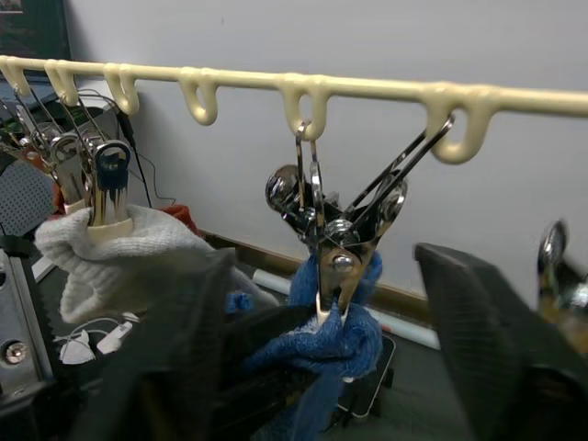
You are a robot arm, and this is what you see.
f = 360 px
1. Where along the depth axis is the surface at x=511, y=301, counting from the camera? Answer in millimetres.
Roughly 73 millimetres from the viewpoint.
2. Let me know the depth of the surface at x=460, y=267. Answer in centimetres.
8.5 centimetres or so.
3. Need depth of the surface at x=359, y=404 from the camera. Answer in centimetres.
About 82.7 centimetres from the camera.
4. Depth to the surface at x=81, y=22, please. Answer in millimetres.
Roughly 922 millimetres.
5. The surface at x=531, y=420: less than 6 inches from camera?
Yes.
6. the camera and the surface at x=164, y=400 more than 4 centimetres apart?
Yes.
